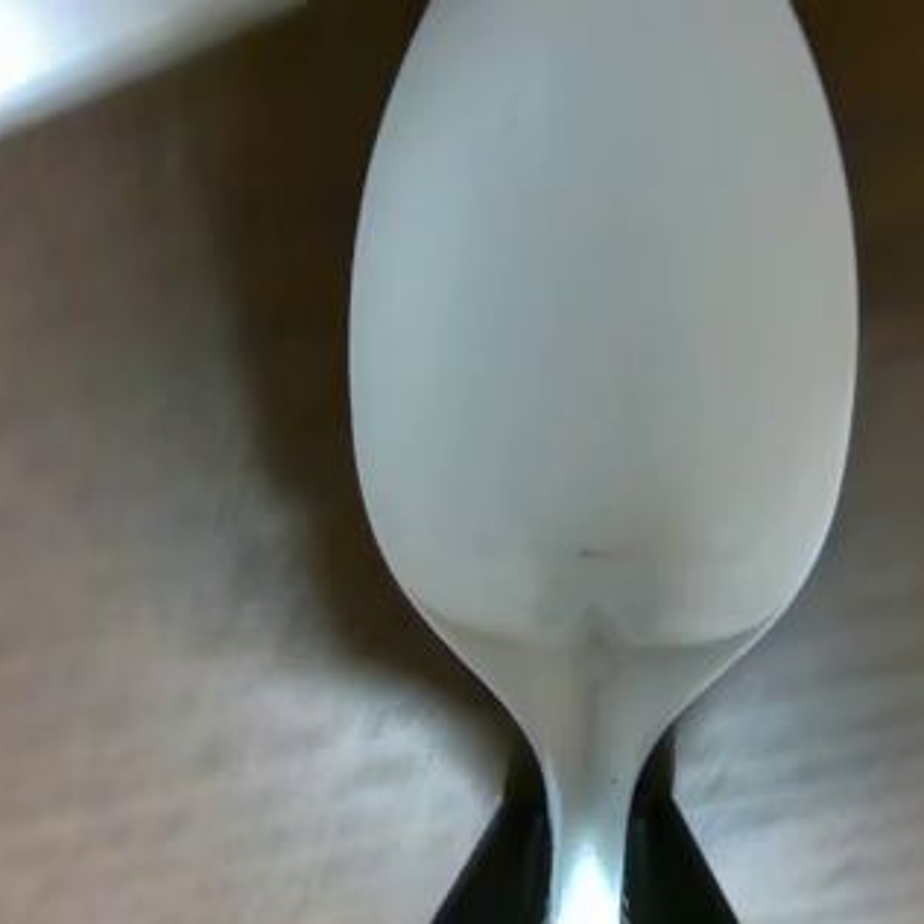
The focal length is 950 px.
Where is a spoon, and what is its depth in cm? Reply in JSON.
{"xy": [603, 334], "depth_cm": 6.7}
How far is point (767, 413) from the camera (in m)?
0.070
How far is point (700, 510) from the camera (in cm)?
7.4
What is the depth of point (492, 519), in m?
0.075
